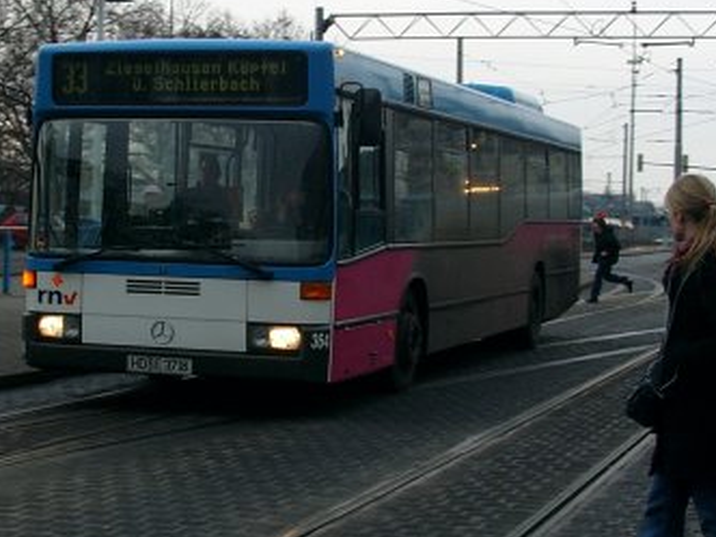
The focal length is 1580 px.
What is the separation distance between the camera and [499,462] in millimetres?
10840

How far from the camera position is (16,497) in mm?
8992

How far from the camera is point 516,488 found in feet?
32.1

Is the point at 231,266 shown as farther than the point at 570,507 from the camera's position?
Yes

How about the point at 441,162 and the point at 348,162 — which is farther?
the point at 441,162

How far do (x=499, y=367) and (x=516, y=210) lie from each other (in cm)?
194

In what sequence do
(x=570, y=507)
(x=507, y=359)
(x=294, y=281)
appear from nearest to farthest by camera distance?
(x=570, y=507)
(x=294, y=281)
(x=507, y=359)

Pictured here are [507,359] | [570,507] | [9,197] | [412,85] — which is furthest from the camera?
[9,197]

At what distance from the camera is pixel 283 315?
12188 mm

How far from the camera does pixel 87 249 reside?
12.6 meters

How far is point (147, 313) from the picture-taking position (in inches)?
488

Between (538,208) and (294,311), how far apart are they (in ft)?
27.0

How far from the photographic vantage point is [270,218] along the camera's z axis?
1234cm

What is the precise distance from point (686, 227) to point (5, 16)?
4283cm

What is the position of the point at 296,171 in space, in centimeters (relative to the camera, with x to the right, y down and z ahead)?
(-48, -76, 1237)

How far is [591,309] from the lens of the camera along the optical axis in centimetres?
3036

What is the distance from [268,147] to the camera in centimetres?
1239

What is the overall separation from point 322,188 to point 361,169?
62 cm

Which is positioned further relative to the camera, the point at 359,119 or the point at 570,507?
the point at 359,119

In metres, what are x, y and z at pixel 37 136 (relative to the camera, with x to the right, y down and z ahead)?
(-2.62, -1.07, 12.75)

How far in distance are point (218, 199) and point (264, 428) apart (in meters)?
1.83

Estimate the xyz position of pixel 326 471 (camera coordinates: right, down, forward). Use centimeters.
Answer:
(-21, 131, 1034)

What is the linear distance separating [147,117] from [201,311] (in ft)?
5.34
